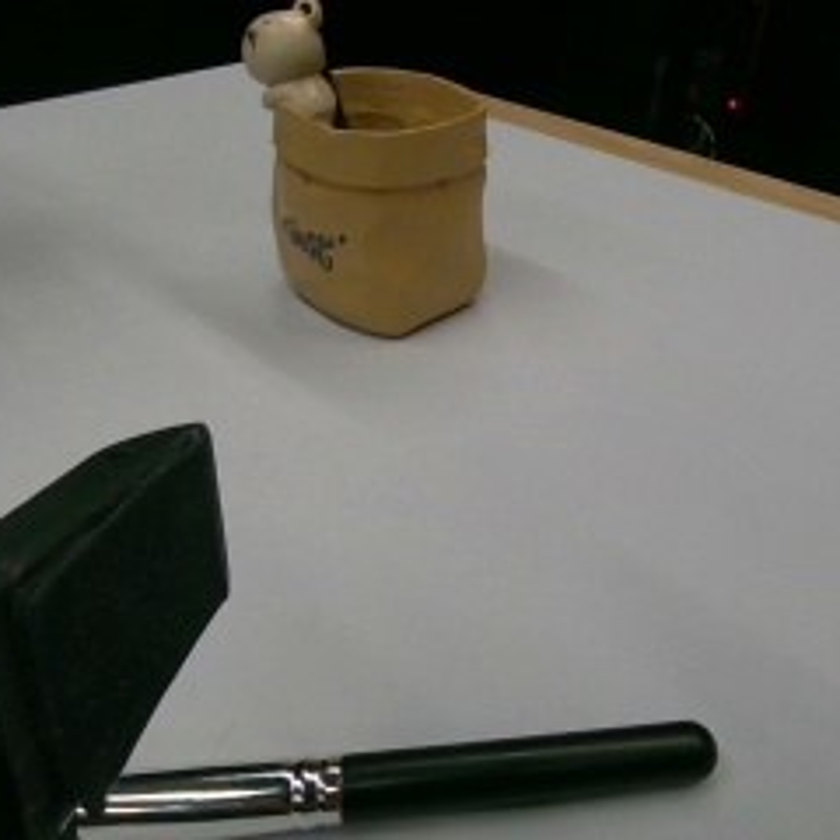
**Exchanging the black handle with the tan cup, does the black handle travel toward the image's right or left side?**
Left

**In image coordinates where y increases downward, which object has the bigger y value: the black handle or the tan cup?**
The black handle

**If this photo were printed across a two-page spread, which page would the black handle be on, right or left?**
Right

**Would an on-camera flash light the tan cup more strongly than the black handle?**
No

